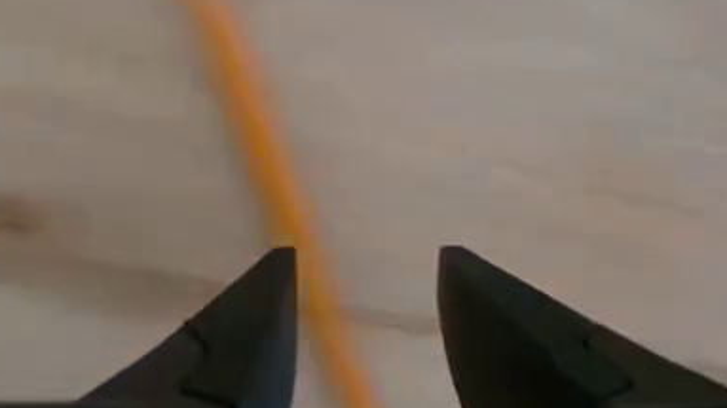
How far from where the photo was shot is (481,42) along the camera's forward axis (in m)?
0.169

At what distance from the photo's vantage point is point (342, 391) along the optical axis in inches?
6.97

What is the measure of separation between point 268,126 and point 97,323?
0.065m

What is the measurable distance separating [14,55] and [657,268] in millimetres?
199

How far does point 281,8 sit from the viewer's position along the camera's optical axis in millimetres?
148

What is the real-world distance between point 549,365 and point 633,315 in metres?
0.160

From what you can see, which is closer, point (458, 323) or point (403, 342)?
point (458, 323)

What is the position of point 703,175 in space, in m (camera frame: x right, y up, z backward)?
(0.110, 0.010, -0.208)

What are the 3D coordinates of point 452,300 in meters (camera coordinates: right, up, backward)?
(0.014, -0.015, -0.099)

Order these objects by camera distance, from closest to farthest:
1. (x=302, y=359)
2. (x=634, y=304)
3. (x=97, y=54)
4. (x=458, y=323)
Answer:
1. (x=458, y=323)
2. (x=97, y=54)
3. (x=302, y=359)
4. (x=634, y=304)

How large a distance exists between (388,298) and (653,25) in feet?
0.373

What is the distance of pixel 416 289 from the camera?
0.180 metres

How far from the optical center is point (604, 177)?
0.194 m

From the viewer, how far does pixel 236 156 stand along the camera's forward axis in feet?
0.496

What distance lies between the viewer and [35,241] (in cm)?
14.0

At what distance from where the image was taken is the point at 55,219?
0.140 metres

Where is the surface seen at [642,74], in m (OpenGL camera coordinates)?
(0.084, 0.039, -0.190)

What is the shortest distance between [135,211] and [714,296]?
194mm

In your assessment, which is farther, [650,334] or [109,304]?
[650,334]

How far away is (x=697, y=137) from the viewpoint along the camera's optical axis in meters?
0.204

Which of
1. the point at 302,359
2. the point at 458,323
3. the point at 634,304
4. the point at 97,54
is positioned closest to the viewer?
the point at 458,323

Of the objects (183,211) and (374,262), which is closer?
(183,211)

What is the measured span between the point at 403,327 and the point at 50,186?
10.3 cm
